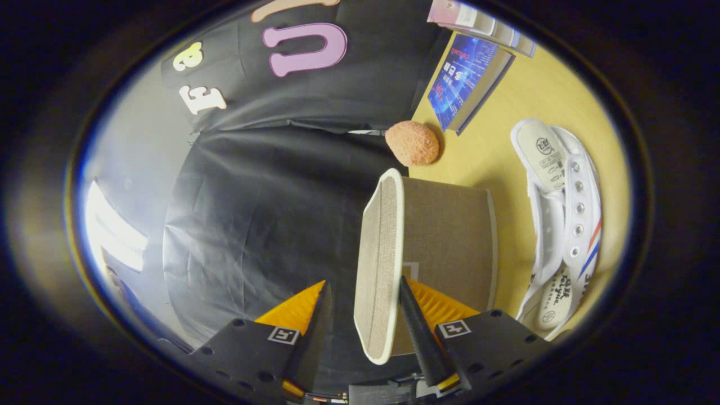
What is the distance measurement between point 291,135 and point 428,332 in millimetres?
973

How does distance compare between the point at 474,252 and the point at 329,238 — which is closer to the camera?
the point at 474,252

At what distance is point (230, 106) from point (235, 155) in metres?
0.32

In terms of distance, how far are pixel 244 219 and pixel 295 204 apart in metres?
0.27

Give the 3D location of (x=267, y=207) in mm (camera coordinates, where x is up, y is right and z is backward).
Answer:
(13, -434, -748)

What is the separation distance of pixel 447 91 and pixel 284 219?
0.77 m

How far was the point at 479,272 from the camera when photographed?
6.61 inches

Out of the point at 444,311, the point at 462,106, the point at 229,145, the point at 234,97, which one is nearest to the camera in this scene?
the point at 444,311

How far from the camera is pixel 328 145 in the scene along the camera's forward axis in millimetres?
815

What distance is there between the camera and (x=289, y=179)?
0.77 m

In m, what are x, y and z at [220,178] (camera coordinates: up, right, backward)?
(0.190, -0.760, -0.744)

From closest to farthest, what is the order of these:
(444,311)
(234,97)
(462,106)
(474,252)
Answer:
1. (444,311)
2. (474,252)
3. (462,106)
4. (234,97)

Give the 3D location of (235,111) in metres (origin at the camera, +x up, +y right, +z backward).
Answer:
(0.583, -0.663, -0.637)

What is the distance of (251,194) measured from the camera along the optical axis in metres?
0.75

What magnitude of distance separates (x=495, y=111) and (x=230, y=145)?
1148 millimetres

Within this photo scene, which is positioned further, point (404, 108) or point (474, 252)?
point (404, 108)

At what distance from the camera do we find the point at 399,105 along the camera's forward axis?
0.65 m

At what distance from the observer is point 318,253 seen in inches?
29.05

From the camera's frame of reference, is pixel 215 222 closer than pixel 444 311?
No

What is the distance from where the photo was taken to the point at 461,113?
24.9 centimetres

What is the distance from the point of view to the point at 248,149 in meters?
0.79

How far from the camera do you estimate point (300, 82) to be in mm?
536

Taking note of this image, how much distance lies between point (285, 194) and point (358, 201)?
32.5cm
